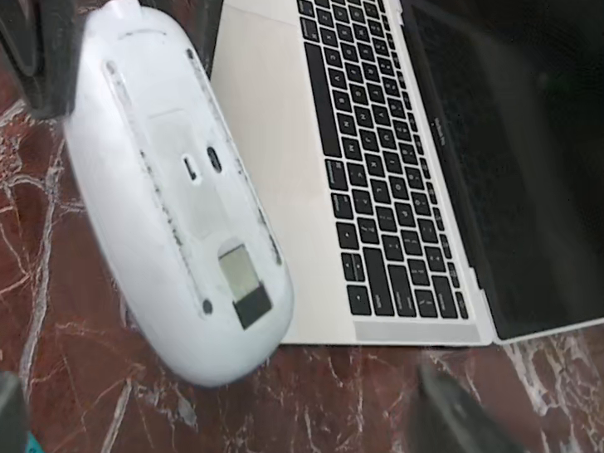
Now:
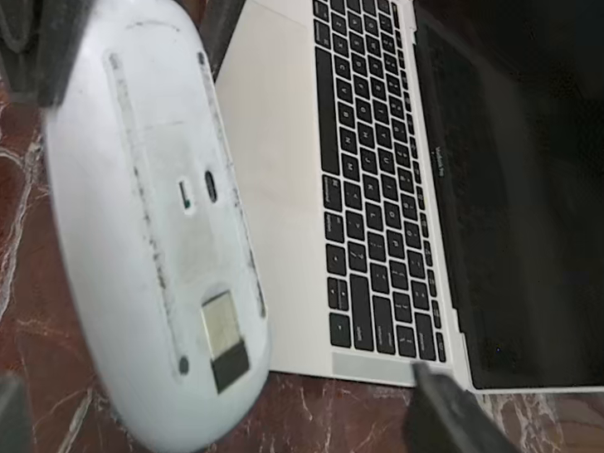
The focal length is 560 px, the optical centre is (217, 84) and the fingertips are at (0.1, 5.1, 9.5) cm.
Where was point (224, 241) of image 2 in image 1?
[232, 203]
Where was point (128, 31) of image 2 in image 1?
[120, 41]
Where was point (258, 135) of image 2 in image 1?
[259, 135]
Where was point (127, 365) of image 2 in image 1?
[156, 311]
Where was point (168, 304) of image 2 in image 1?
[187, 258]
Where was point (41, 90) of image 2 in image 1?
[54, 103]
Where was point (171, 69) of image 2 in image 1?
[163, 66]
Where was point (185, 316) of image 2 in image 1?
[203, 267]
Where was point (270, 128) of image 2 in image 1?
[270, 126]
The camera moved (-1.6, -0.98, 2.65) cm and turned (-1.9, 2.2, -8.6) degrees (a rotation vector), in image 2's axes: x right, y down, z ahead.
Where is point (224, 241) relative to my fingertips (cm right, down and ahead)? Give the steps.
Match in image 1: (232, 203)
Lens distortion: small
Corrected for the turn = (232, 203) rotated by (1.9, -2.2, 8.6) degrees = (194, 183)
Parallax in y = 183 - 241 = -58 px
Pixels from centre = 183 - 84 = 99 px
Depth = (focal length * move down - pixels from centre * move ahead) / parallax = (560 * (-0.98) - 99 * 2.65) / (-58) = (-548.8 - 262.35) / (-58) = -811.15 / (-58) = 14.0 cm
Right of the camera: about 0.2 cm
Down from the camera: about 3.7 cm
From the fingertips = (right, down, depth) - fingertips = (0.2, 3.7, 14.0) - (0.1, 5.1, 9.5) = (0.1, -1.4, 4.5) cm
Would closing now pinch that exact spot? no
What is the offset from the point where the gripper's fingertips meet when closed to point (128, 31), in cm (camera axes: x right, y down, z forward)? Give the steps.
Match in image 1: (120, 41)
Lens distortion: small
Corrected for the turn = (120, 41) rotated by (1.9, -2.2, 8.6) degrees = (106, 6)
Parallax in y = 6 - 31 = -25 px
Pixels from centre = 6 - 84 = -78 px
Depth = (focal length * move down - pixels from centre * move ahead) / parallax = (560 * (-0.98) - (-78) * 2.65) / (-25) = (-548.8 - (-206.7)) / (-25) = -342.1 / (-25) = 13.7 cm
Right of the camera = (x - centre x) * depth / focal length = (128 - 217) * 13.7 / 560 = -2.2 cm
Down from the camera = (y - centre y) * depth / focal length = (31 - 84) * 13.7 / 560 = -1.3 cm
From the fingertips = (right, down, depth) - fingertips = (-2.2, -1.3, 13.7) - (0.1, 5.1, 9.5) = (-2.3, -6.4, 4.2) cm
Would closing now pinch that exact spot? no
